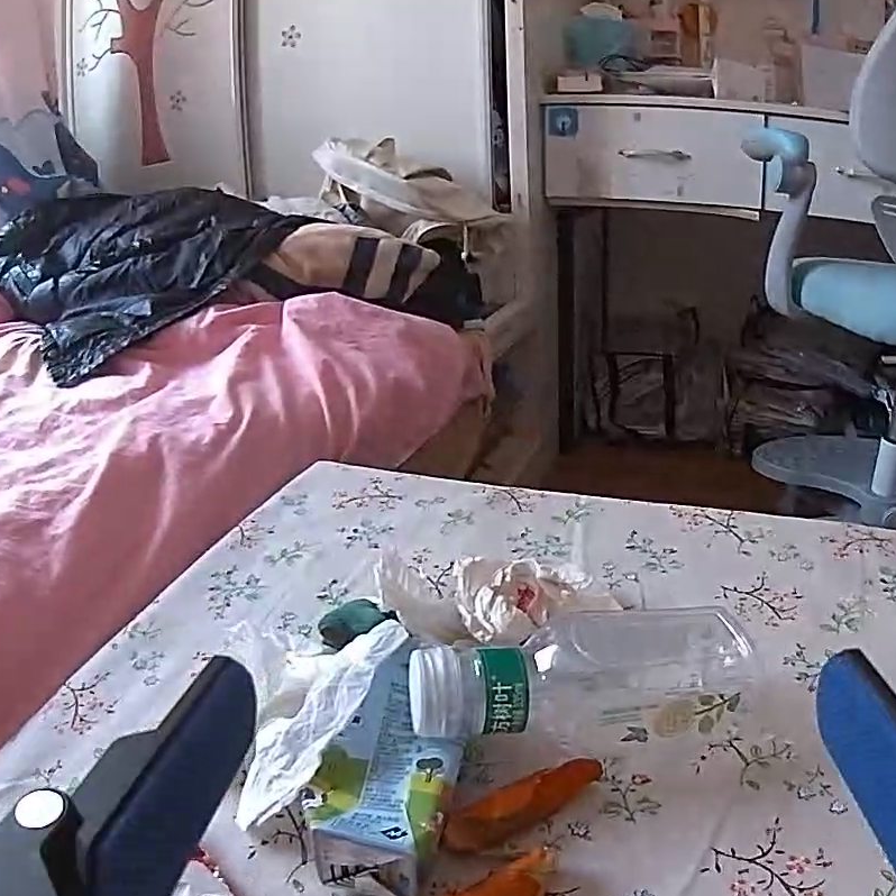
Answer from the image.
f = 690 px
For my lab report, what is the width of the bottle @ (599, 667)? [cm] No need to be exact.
5 centimeters
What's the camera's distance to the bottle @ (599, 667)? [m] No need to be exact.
0.30 meters
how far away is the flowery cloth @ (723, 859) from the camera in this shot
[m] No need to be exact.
0.26 meters
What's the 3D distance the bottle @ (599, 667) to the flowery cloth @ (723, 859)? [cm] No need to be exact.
11 centimeters
